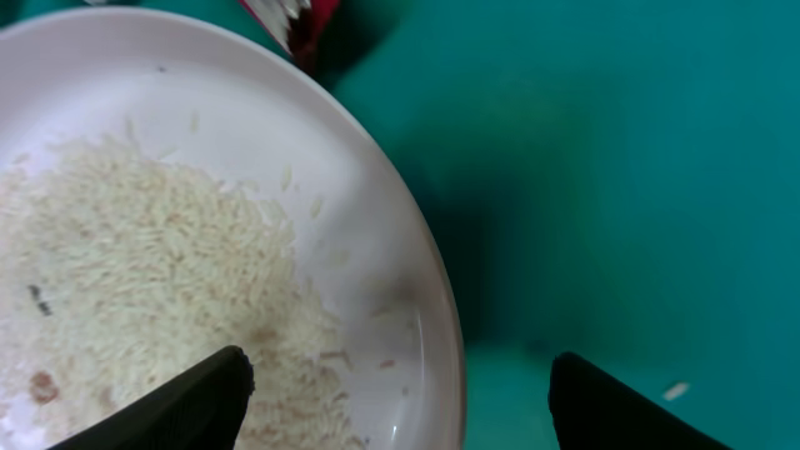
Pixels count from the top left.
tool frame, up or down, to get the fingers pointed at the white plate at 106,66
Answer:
up
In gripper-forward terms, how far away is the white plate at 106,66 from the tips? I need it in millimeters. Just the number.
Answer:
48
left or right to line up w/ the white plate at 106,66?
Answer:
left
